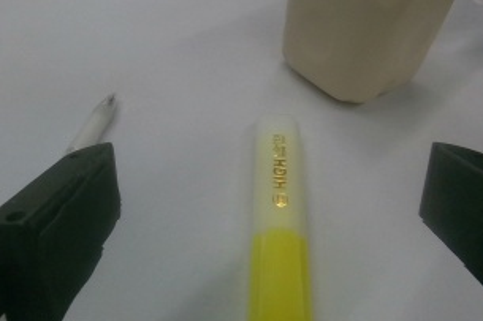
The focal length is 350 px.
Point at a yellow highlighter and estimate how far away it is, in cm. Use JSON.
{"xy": [279, 219], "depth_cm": 15.5}
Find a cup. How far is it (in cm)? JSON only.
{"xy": [371, 10], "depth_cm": 18.0}
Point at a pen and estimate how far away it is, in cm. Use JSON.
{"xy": [92, 122], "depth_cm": 20.2}
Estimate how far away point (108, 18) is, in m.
0.31
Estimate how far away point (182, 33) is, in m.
0.29
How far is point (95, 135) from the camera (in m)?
0.20
